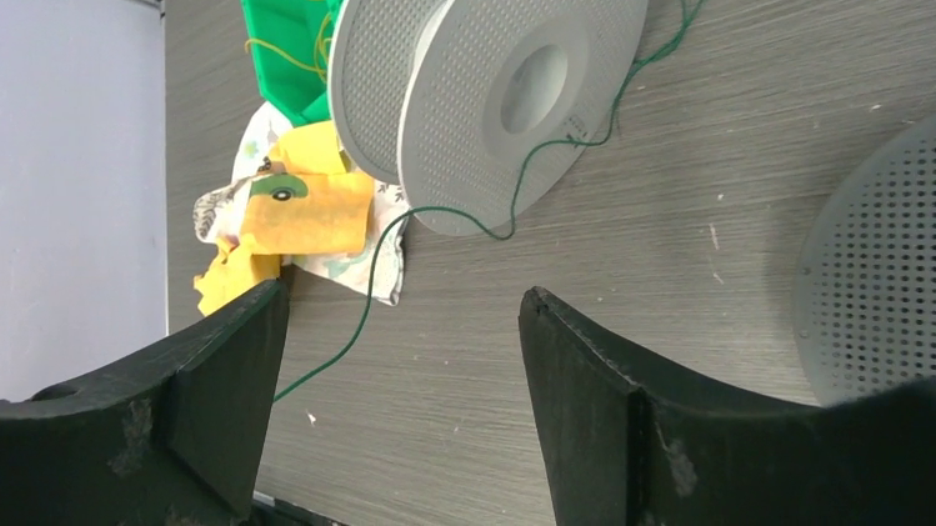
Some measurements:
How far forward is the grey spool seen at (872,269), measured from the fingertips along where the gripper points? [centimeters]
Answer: 5.8 cm ahead.
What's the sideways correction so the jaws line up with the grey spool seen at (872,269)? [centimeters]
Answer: 21.0 cm to the right.
